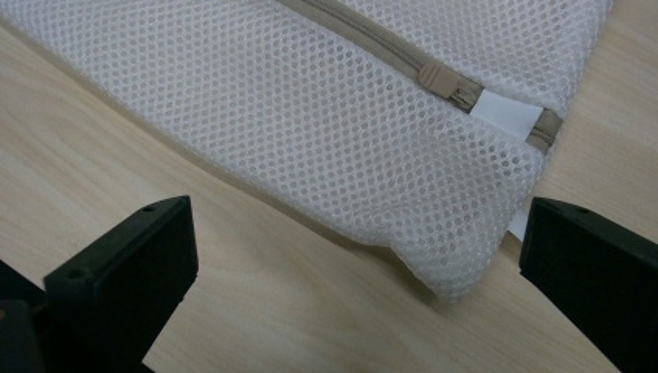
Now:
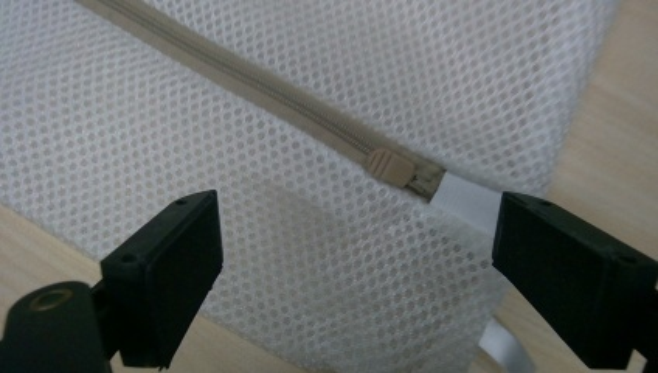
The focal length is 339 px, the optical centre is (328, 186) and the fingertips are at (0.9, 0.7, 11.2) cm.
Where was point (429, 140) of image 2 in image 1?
[470, 62]
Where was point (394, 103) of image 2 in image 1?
[443, 31]
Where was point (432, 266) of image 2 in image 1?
[469, 162]
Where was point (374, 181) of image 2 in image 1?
[423, 92]
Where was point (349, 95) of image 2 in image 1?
[405, 23]
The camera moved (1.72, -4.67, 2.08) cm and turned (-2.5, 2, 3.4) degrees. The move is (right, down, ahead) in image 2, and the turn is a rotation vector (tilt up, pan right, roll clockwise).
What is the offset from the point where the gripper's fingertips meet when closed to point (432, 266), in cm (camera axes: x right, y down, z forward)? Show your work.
Match in image 1: (469, 162)
Lens distortion: small
Corrected for the turn = (469, 162) rotated by (2.5, -2, -3.4) degrees = (454, 140)
Disparity in y = 140 − 266 = -126 px
Pixels from centre = 140 − 186 = -46 px
Depth = (focal length × move down − pixels from centre × move ahead) / disparity = (339 × (-4.67) − (-46) × 2.08) / (-126) = (-1583.13 − (-95.68)) / (-126) = -1487.45 / (-126) = 11.8 cm
Right of the camera = (x − centre x) × depth / focal length = (432 − 328) × 11.8 / 339 = 3.6 cm
Down from the camera = (y − centre y) × depth / focal length = (266 − 186) × 11.8 / 339 = 2.8 cm
From the fingertips = (right, down, depth) − fingertips = (3.6, 2.8, 11.8) − (0.9, 0.7, 11.2) = (2.7, 2.1, 0.6) cm
Would the fingertips close on that exact spot? no
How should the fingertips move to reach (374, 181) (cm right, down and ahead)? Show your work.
Match in image 1: (423, 92)
Lens distortion: small
Corrected for the turn = (423, 92) rotated by (2.5, -2, -3.4) degrees = (405, 72)
Disparity in y = 72 − 181 = -109 px
Pixels from centre = 72 − 186 = -114 px
Depth = (focal length × move down − pixels from centre × move ahead) / disparity = (339 × (-4.67) − (-114) × 2.08) / (-109) = (-1583.13 − (-237.12)) / (-109) = -1346.01 / (-109) = 12.3 cm
Right of the camera = (x − centre x) × depth / focal length = (374 − 328) × 12.3 / 339 = 1.7 cm
Down from the camera = (y − centre y) × depth / focal length = (181 − 186) × 12.3 / 339 = -0.2 cm
From the fingertips = (right, down, depth) − fingertips = (1.7, -0.2, 12.3) − (0.9, 0.7, 11.2) = (0.8, -0.9, 1.1) cm
Would the fingertips close on that exact spot? maybe
